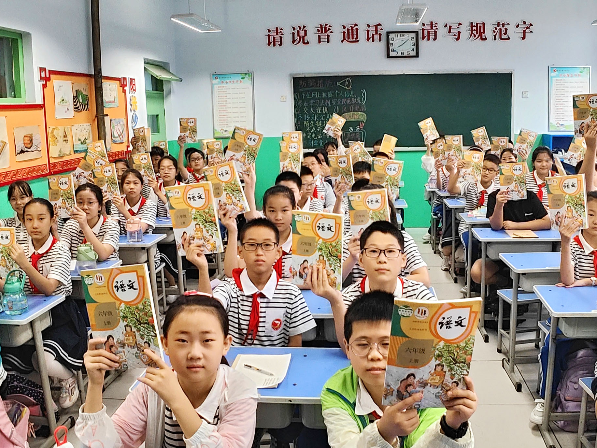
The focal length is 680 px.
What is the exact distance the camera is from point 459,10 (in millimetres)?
9612

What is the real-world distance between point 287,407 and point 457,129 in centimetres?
818

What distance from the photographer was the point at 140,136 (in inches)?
278

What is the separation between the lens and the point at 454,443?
5.14 ft

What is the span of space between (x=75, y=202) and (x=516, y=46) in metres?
7.13

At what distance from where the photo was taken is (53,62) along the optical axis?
6521mm

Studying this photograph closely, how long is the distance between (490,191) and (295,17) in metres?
5.08

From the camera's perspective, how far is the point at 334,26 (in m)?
9.76

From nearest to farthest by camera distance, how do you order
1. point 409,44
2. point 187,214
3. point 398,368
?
point 398,368, point 187,214, point 409,44

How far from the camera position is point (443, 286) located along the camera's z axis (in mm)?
6234

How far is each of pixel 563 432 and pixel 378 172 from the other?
7.22 feet

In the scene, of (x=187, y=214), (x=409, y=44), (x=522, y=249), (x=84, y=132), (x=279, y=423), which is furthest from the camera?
(x=409, y=44)

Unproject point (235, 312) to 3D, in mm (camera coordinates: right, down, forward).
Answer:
(-266, 385, 2894)

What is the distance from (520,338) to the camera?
4705 mm

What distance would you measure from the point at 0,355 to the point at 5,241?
567 millimetres

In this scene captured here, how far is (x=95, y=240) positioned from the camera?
4.51 meters

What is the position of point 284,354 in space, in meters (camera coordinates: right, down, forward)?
(-0.05, 0.51, 2.63)

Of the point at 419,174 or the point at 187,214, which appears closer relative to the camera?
the point at 187,214

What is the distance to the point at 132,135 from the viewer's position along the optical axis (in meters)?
8.10

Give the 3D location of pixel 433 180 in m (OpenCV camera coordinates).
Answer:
(1.50, -0.47, 7.50)

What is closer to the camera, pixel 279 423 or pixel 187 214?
pixel 279 423

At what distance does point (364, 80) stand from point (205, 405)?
334 inches

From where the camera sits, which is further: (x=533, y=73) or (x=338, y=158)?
(x=533, y=73)
